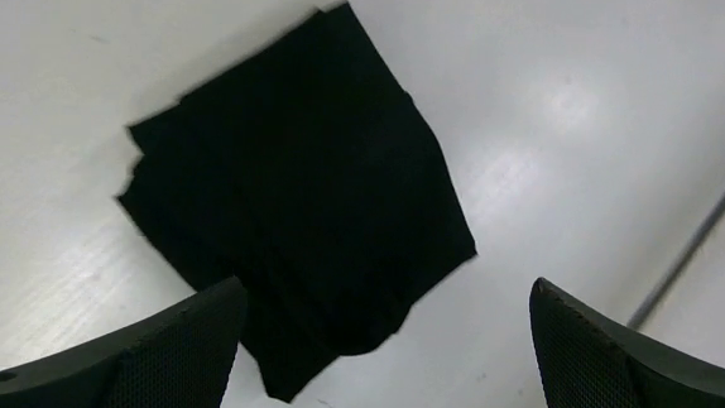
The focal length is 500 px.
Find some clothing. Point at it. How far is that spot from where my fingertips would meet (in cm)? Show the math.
Where the fingertips would meet: at (383, 286), depth: about 14.9 cm
Clothing: at (297, 195), depth: about 29.5 cm
Ahead = object depth - fingertip depth = 29.5 - 14.9 = 14.6 cm
Right of the fingertips: about -5.7 cm
Down from the fingertips: about -3.8 cm
Distance = sqrt(ahead^2 + right^2 + down^2) = sqrt(14.6^2 + (-5.7)^2 + (-3.8)^2) = 16.1 cm
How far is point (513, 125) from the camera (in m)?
0.36
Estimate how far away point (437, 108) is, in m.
0.34
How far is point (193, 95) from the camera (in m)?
0.27
